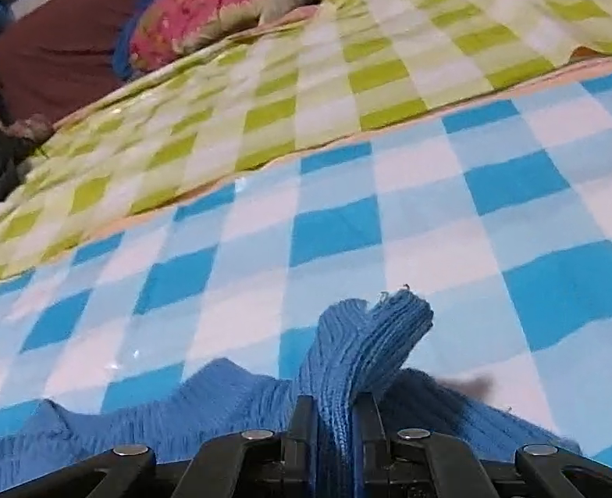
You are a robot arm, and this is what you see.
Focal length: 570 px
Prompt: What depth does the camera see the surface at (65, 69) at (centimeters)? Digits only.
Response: 199.9

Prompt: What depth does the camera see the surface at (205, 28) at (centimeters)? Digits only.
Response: 152.4

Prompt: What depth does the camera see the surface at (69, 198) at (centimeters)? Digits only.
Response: 64.2

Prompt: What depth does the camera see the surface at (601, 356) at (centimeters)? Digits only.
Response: 19.3

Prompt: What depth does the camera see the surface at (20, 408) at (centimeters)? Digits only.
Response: 32.9

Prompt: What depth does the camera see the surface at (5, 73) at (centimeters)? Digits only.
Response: 203.4

